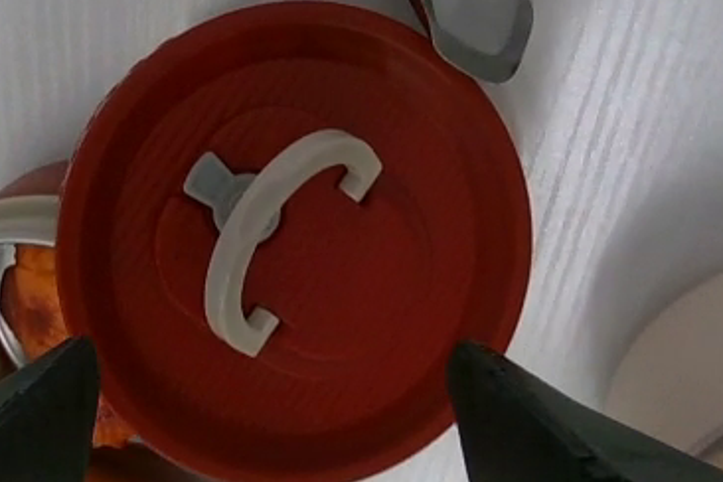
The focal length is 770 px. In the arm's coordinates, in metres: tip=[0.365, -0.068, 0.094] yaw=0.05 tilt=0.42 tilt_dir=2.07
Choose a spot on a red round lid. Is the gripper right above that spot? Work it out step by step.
Red round lid: at (275, 342)
Going straight down, the gripper lands at: (309, 278)
Gap right in the image ≈ -0.007 m
Gap up in the image ≈ -0.015 m
Image right, in the arm's axes = (cos(yaw), sin(yaw)) = (cos(0.05), sin(0.05)) = (0.999, 0.050)
Image up, in the arm's axes = (-sin(yaw), cos(yaw)) = (-0.050, 0.999)
Move = gap right · image right + gap up · image up = -0.007 · (0.999, 0.050) + (-0.015) · (-0.050, 0.999) = (-0.006, -0.015) m
Target = tip + move = (0.365, -0.068) + (-0.006, -0.015) = (0.359, -0.083) m
Length of the move = √((-0.006)² + (-0.015)²) = 0.016 m
Lined up (within 0.02 m)? 0.016 < 0.02, so yes
